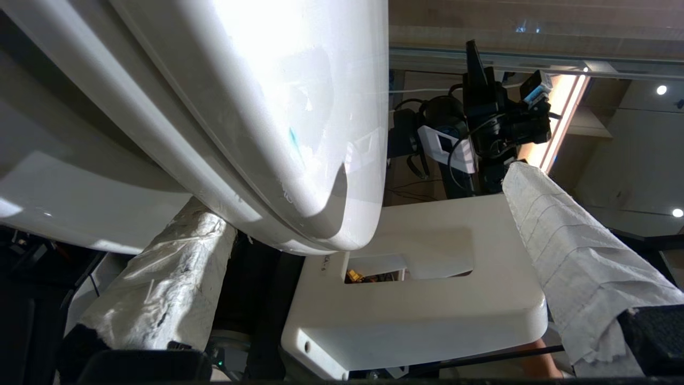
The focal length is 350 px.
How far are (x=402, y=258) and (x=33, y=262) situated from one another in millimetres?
389

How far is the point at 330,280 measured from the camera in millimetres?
393

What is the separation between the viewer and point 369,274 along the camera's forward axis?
1.588ft

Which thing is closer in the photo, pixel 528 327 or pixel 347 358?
pixel 528 327

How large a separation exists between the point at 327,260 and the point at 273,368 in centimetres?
12.9

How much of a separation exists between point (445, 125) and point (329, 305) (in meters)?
0.381

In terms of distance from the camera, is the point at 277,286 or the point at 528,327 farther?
the point at 277,286

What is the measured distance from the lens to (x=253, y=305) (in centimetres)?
43.5

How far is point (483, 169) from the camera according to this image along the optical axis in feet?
2.143

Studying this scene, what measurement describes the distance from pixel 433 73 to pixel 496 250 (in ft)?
3.813

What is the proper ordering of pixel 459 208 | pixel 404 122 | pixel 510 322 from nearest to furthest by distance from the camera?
1. pixel 510 322
2. pixel 459 208
3. pixel 404 122

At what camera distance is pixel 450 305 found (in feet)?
1.045

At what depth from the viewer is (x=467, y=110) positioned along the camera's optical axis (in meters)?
0.577

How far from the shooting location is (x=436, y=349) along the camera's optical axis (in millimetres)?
361

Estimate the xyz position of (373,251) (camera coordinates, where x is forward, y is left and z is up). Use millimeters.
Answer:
(430, -39, -66)

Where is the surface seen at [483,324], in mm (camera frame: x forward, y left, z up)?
(310, -127, -114)

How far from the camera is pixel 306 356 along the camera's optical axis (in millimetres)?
370

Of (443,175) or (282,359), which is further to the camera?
(443,175)

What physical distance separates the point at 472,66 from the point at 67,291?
0.602m

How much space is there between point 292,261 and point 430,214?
179 mm

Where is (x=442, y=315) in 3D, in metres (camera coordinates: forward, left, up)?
(0.315, -0.091, -0.107)

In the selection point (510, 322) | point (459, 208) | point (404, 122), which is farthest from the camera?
point (404, 122)

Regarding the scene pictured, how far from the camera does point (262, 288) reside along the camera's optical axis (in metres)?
0.449
